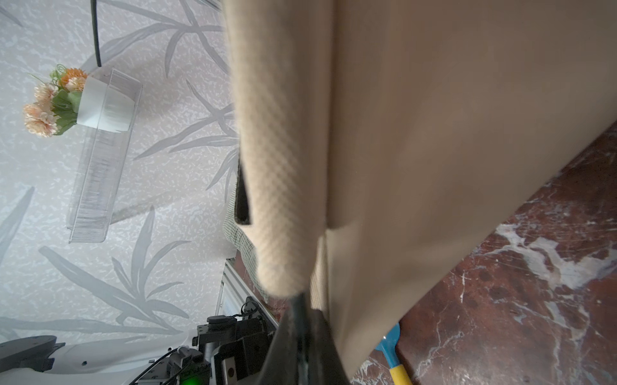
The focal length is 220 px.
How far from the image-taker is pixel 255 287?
0.568 metres

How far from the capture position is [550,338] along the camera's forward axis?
0.573ft

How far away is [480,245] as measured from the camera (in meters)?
0.217

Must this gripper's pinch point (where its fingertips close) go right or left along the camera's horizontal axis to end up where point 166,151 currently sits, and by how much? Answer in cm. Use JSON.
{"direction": "left", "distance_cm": 38.6}

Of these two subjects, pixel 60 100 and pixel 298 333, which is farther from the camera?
pixel 60 100

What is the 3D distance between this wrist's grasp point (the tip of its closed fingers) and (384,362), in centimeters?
25.5

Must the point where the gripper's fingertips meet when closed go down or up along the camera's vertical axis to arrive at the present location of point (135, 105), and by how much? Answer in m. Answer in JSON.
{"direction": "up", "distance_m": 0.235}

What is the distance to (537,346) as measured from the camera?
179 mm

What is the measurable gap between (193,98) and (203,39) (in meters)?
0.161

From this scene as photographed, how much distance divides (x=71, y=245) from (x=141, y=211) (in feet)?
0.520

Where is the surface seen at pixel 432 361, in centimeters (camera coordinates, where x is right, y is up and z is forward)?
(14.2, -17.0, 23.4)

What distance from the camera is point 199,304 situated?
28.63 inches

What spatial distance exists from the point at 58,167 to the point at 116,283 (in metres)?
0.306

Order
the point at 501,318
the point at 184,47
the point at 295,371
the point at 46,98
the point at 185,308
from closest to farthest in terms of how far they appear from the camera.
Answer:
the point at 295,371, the point at 501,318, the point at 46,98, the point at 184,47, the point at 185,308

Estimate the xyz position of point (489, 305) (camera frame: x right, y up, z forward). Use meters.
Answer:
(0.179, -0.099, 0.206)

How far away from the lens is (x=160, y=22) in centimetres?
57.3

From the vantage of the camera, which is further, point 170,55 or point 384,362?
point 170,55

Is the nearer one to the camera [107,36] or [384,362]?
[384,362]

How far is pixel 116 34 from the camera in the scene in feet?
1.738

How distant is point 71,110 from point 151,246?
35.9 centimetres

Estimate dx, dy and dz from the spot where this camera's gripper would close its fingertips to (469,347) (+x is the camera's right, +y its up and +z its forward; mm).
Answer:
(165, -91, 117)

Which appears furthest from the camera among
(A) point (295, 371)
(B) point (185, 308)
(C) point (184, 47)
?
(B) point (185, 308)

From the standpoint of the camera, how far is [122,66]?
544 millimetres

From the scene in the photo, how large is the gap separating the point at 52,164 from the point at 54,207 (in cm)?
9.4

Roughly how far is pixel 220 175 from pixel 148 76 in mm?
306

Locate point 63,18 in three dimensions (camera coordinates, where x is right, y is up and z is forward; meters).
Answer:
(-0.525, 0.362, 0.478)

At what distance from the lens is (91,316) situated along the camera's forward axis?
1.877 ft
